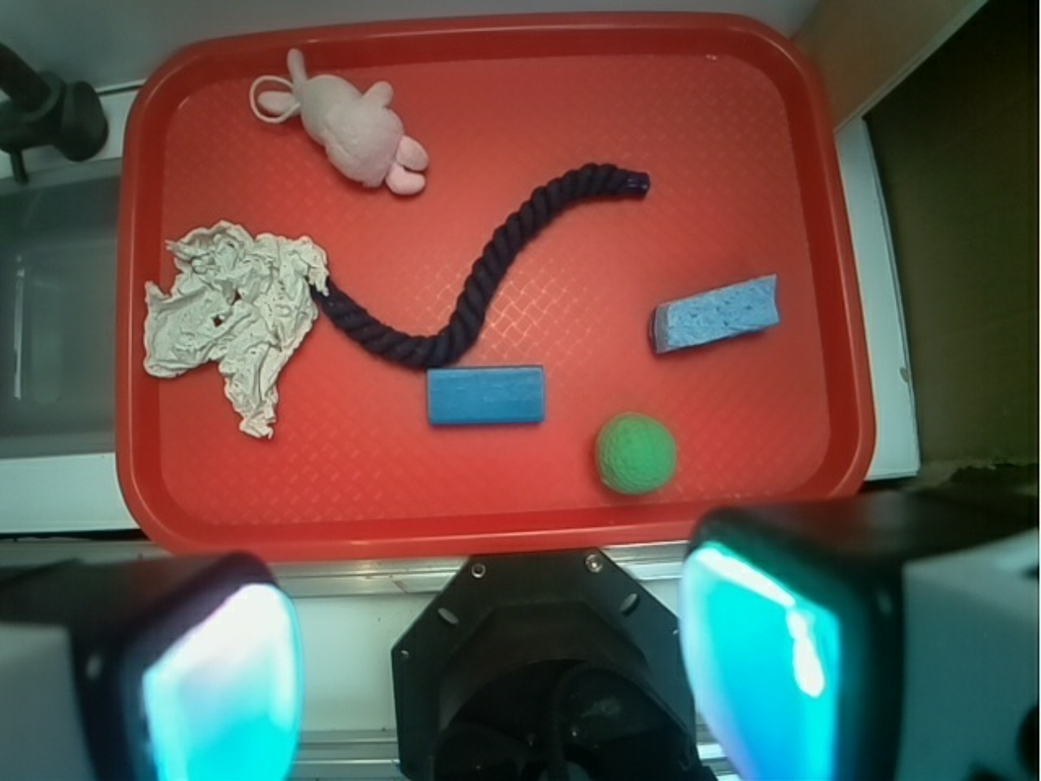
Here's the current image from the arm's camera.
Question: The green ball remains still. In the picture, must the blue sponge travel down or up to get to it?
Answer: down

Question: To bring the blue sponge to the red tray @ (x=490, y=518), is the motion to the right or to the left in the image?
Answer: left

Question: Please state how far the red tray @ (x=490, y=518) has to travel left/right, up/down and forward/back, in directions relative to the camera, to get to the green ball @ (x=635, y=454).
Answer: 70 mm right, 37 mm up, 28 mm back

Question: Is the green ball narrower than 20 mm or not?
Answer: no

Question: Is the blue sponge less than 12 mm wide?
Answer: no

